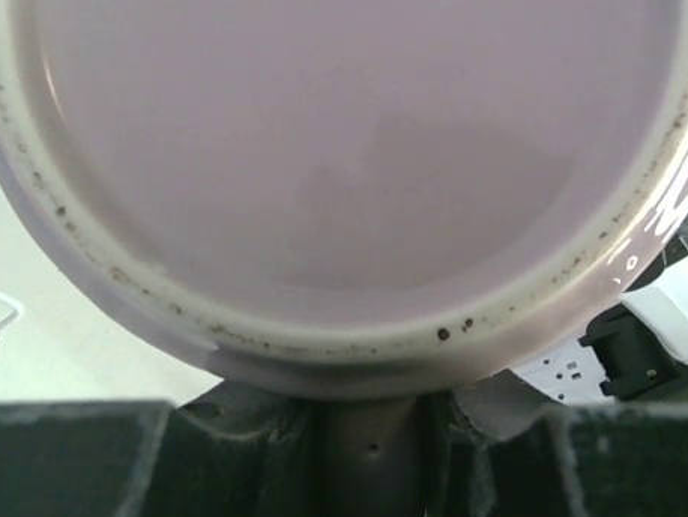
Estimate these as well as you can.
The surface at column 290, row 295 appears at a camera distance of 0.075 metres.
From the lens, the surface at column 208, row 289 is about 0.077 metres away.
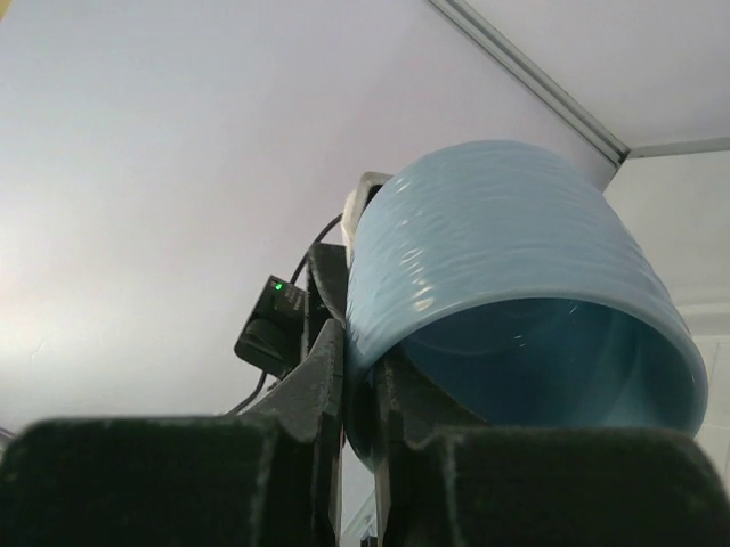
The surface at column 260, row 80 appears at a camera distance of 0.711 metres.
From the lens, the surface at column 373, row 398 is about 0.118 metres away.
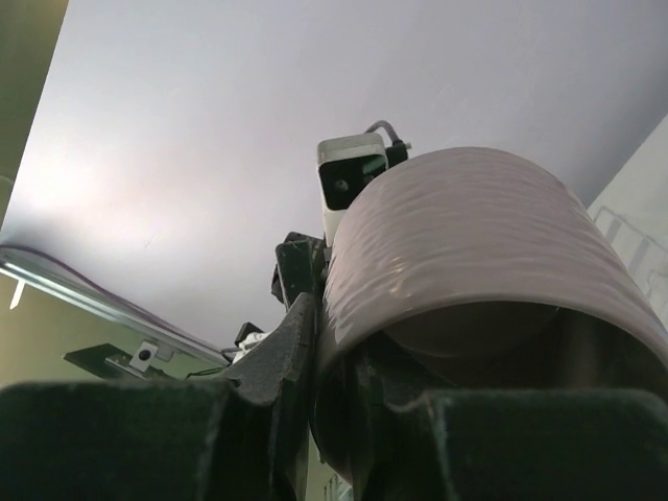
The surface at column 86, row 359 appears at a camera distance of 0.772 metres.
From the lens, the surface at column 562, row 172 is about 0.766 metres away.
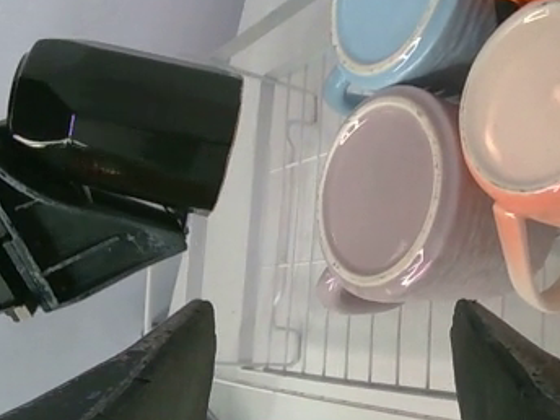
The surface at column 48, row 375 appears at a camera distance of 0.847 metres.
From the lens, the surface at column 17, row 396 is about 0.835 metres away.
